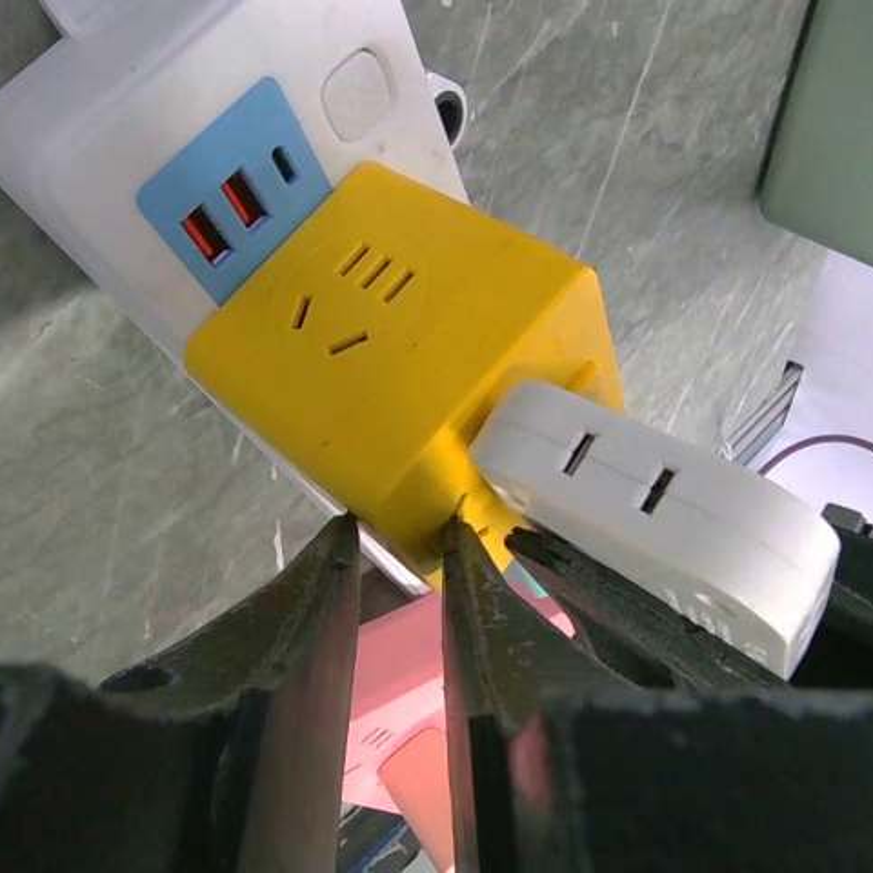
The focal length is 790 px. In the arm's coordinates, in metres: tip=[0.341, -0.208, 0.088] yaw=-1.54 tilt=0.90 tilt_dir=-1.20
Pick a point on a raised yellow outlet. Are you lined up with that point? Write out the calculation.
Raised yellow outlet: at (391, 346)
Where the gripper would land, going straight down: (157, 386)
Gap right in the image ~ 0.004 m
Gap up in the image ~ 0.036 m
Image right, in the arm's axes = (cos(yaw), sin(yaw)) = (cos(-1.54), sin(-1.54)) = (0.031, -1.000)
Image up, in the arm's axes = (-sin(yaw), cos(yaw)) = (1.000, 0.031)
Move = gap right * image right + gap up * image up = 0.004 * (0.031, -1.000) + 0.036 * (1.000, 0.031) = (0.036, -0.003) m
New position = tip + move = (0.341, -0.208) + (0.036, -0.003) = (0.377, -0.211) m
Length of the move = sqrt(0.036**2 + (-0.003)**2) = 0.036 m
Lined up (within 0.02 m)? 0.036 >= 0.02, so no
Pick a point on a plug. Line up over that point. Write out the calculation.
Plug: at (655, 510)
Where the gripper would land, going straight down: (157, 386)
Gap right in the image ~ 0.001 m
Gap up in the image ~ 0.031 m (measured in the arm's xy plane; from this camera angle, the point appears below the landing spot)
Image right, in the arm's axes = (cos(yaw), sin(yaw)) = (cos(-1.54), sin(-1.54)) = (0.031, -1.000)
Image up, in the arm's axes = (-sin(yaw), cos(yaw)) = (1.000, 0.031)
Move = gap right * image right + gap up * image up = 0.001 * (0.031, -1.000) + 0.031 * (1.000, 0.031) = (0.031, 0.000) m
New position = tip + move = (0.341, -0.208) + (0.031, 0.000) = (0.372, -0.208) m
Length of the move = sqrt(0.031**2 + 0.000**2) = 0.031 m
Lined up to begin with (within 0.02 m)? 0.031 >= 0.02, so no
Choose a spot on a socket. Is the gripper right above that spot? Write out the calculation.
Socket: at (210, 110)
Where the gripper would land, going straight down: (157, 386)
Gap right in the image ~ 0.001 m
Gap up in the image ~ 0.069 m
Image right, in the arm's axes = (cos(yaw), sin(yaw)) = (cos(-1.54), sin(-1.54)) = (0.031, -1.000)
Image up, in the arm's axes = (-sin(yaw), cos(yaw)) = (1.000, 0.031)
Move = gap right * image right + gap up * image up = 0.001 * (0.031, -1.000) + 0.069 * (1.000, 0.031) = (0.069, 0.001) m
New position = tip + move = (0.341, -0.208) + (0.069, 0.001) = (0.410, -0.207) m
Length of the move = sqrt(0.069**2 + 0.001**2) = 0.069 m
Lined up (within 0.02 m)? 0.069 >= 0.02, so no
